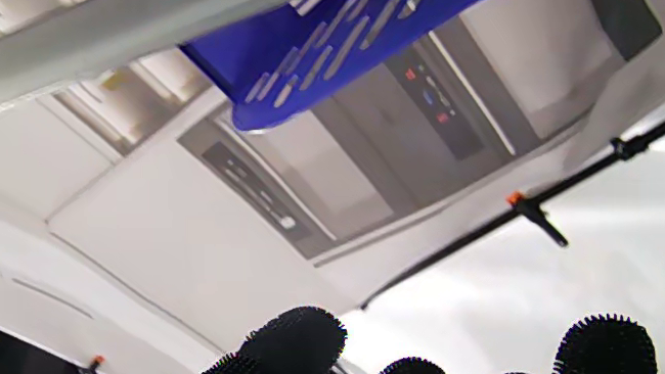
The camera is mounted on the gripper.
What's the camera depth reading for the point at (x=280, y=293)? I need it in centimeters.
Approximately 101.7 centimetres.

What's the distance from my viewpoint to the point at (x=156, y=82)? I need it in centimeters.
Approximately 72.0 centimetres.

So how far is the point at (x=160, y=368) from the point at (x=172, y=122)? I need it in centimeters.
Approximately 58.9 centimetres.

